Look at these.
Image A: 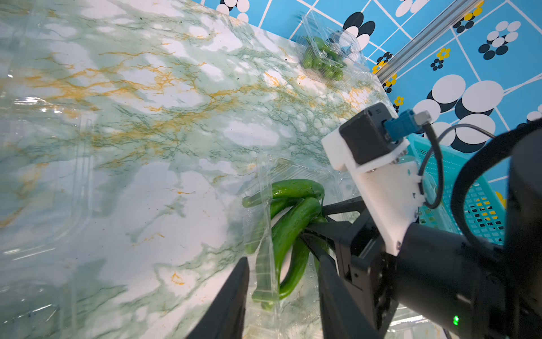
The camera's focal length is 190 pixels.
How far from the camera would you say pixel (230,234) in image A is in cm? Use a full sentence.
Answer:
The image puts pixel (230,234) in image A at a depth of 20.4 centimetres.
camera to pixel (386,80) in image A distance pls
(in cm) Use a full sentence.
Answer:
The distance from the camera to pixel (386,80) in image A comes out to 71.6 centimetres.
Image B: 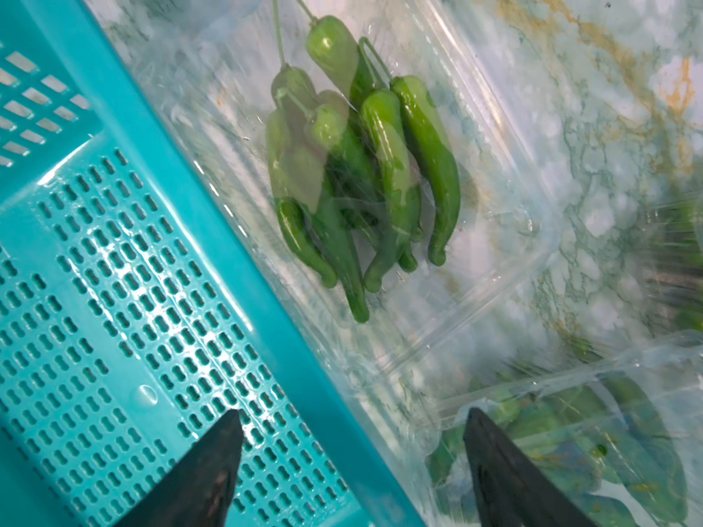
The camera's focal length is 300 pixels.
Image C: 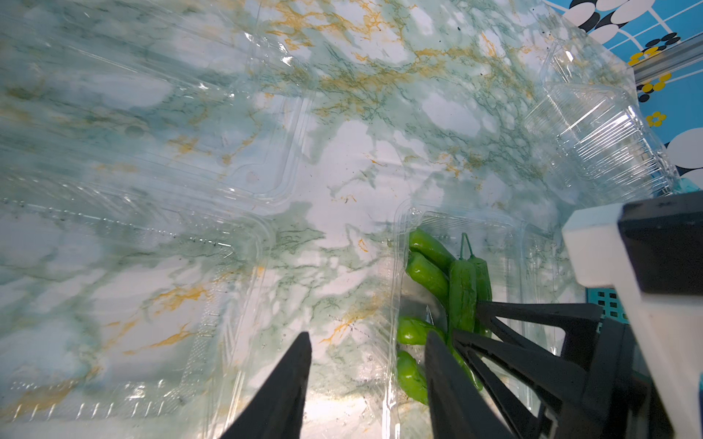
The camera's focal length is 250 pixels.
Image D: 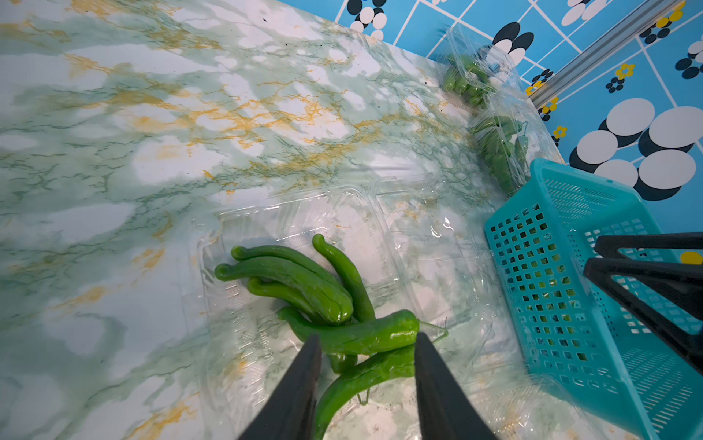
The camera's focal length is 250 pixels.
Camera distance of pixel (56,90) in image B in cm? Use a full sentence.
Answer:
Pixel (56,90) in image B is at a depth of 13.3 centimetres.
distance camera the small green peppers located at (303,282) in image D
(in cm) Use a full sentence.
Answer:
The small green peppers located at (303,282) in image D is at a depth of 18.1 centimetres.
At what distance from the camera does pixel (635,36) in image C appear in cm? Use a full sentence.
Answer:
The distance from the camera to pixel (635,36) in image C comes out to 50.6 centimetres.
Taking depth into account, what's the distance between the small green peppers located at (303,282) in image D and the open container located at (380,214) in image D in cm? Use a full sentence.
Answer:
Measured in 3D, the distance from the small green peppers located at (303,282) in image D to the open container located at (380,214) in image D is 12.8 centimetres.
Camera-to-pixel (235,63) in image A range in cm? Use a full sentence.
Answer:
Pixel (235,63) in image A lies at roughly 31.7 centimetres from the camera.
